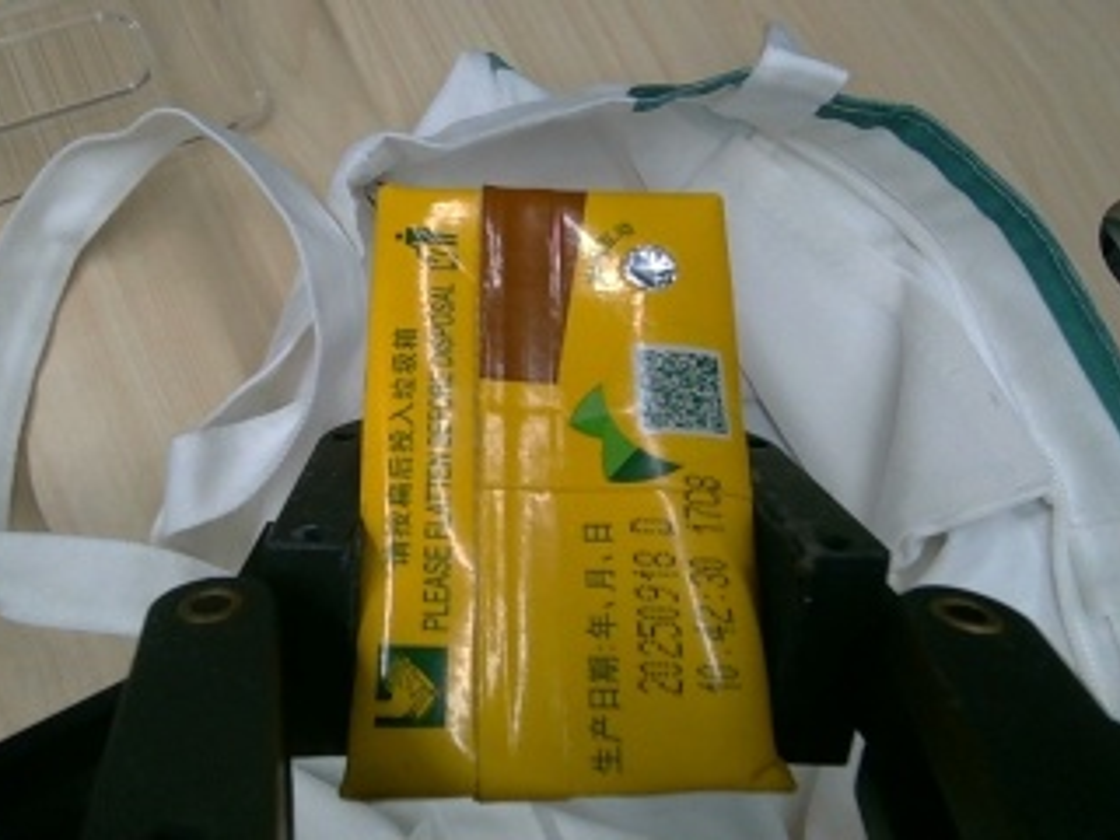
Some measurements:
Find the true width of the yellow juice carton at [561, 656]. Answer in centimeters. 3.9 cm
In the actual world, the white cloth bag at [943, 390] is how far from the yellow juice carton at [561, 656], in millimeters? 191 mm
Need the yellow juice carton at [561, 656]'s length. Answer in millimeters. 62 mm
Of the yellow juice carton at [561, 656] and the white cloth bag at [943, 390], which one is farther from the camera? the white cloth bag
